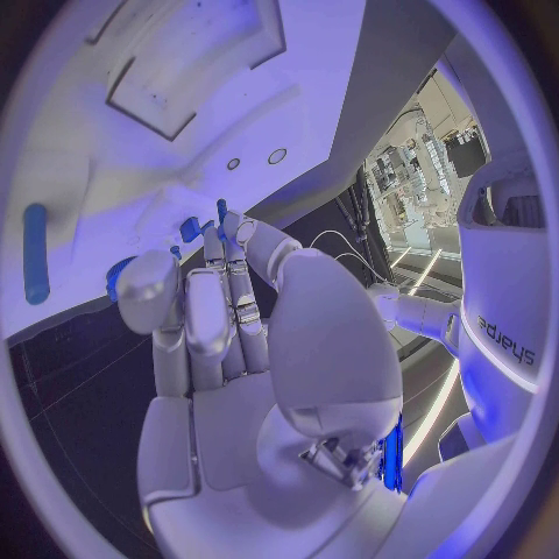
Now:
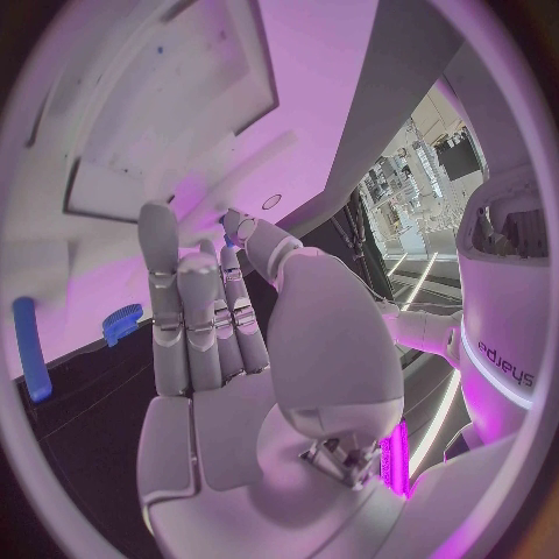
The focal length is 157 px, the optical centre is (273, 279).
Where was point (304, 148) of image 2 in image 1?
[308, 106]
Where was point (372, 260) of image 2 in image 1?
[375, 246]
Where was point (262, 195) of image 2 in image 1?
[269, 146]
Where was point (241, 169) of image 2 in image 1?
[251, 114]
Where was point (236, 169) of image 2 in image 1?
[247, 113]
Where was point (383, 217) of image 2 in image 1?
[389, 208]
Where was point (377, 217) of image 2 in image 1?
[383, 207]
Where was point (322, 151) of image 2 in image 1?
[325, 113]
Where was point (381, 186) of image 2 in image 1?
[388, 177]
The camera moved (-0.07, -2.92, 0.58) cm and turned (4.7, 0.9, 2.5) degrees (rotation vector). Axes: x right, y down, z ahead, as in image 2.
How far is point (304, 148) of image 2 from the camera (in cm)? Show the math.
Match in image 1: (308, 106)
Lens distortion: too large to triangulate
Depth by eye ≈ 10.4 cm
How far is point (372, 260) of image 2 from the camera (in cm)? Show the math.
Match in image 1: (375, 246)
Lens distortion: too large to triangulate
Depth by eye ≈ 137.0 cm
